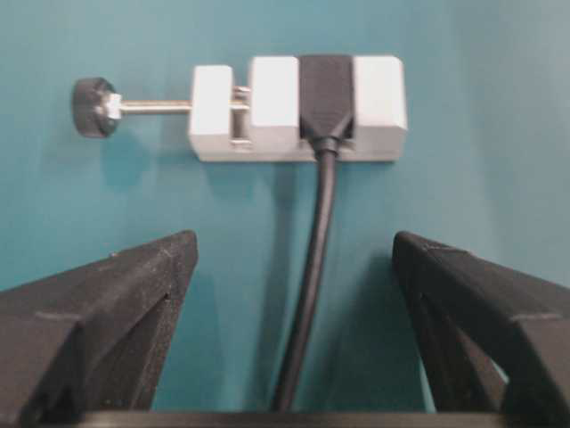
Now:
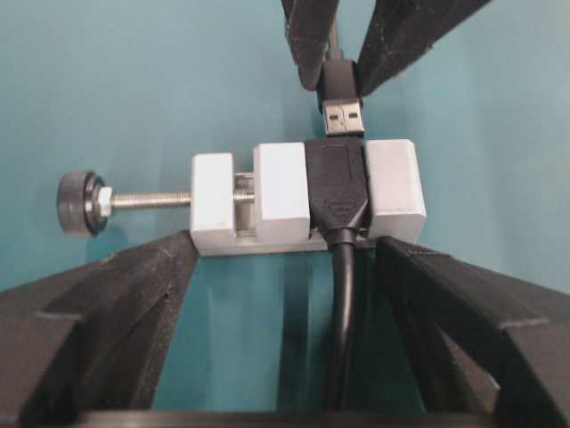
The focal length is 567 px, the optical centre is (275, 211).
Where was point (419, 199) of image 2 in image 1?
[401, 112]
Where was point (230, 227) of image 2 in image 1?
[226, 133]
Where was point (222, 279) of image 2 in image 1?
[219, 182]
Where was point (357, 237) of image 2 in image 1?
[342, 148]
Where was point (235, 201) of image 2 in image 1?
[232, 110]
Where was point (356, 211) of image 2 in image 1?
[340, 121]
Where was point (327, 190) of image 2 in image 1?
[315, 101]
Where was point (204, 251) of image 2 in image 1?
[204, 156]
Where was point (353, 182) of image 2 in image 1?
[339, 94]
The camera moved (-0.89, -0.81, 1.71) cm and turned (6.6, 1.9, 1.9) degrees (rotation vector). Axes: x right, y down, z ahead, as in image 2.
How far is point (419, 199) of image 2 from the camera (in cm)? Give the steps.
In image 1: (401, 112)
Lens distortion: small
With the camera's turn undone = (401, 112) rotated by (-6.6, -1.9, -1.9) degrees = (378, 175)
Disparity in x = 378 - 419 = -41 px
Pixels from centre = 378 - 275 = 103 px
Depth = (focal length * move right - pixels from centre * move ahead) / disparity = (567 * (-0.89) - 103 * 1.71) / (-41) = (-504.63 - 176.13) / (-41) = -680.76 / (-41) = 16.6 cm
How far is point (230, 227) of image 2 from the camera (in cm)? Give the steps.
In image 1: (226, 133)
Lens distortion: small
With the camera's turn undone = (226, 133) rotated by (-6.6, -1.9, -1.9) degrees = (206, 201)
Disparity in y = 201 - 227 = -26 px
Pixels from centre = 201 - 211 = -10 px
Depth = (focal length * move down - pixels from centre * move ahead) / disparity = (567 * (-0.81) - (-10) * 1.71) / (-26) = (-459.27 - (-17.1)) / (-26) = -442.17 / (-26) = 17.0 cm
